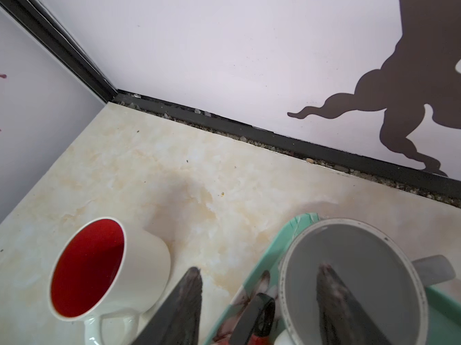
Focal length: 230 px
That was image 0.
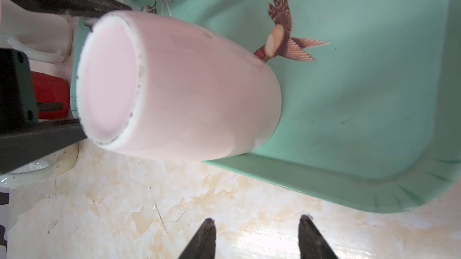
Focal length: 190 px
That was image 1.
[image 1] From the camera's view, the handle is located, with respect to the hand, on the left.
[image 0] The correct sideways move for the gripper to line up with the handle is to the left.
